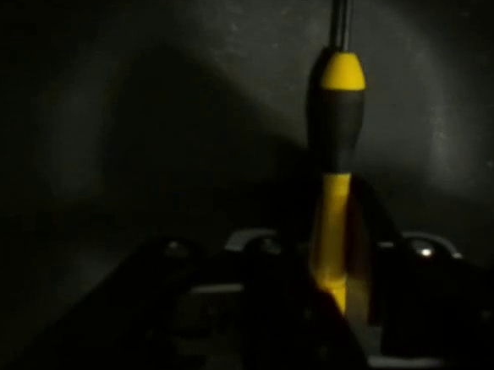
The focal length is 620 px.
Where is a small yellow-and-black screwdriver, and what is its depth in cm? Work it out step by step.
Pixel: (335, 106)
Edges: (309, 127), (359, 132)
Size in pixels = √((359 - 309)² + (132 - 127)²) = 50 px
True size ≈ 1.3 cm
Depth = focal length × true size / size in pixels = 620 × 1.3 / 50 = 16.1 cm
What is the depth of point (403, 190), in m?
0.173
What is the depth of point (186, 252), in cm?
12.1
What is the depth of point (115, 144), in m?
0.154
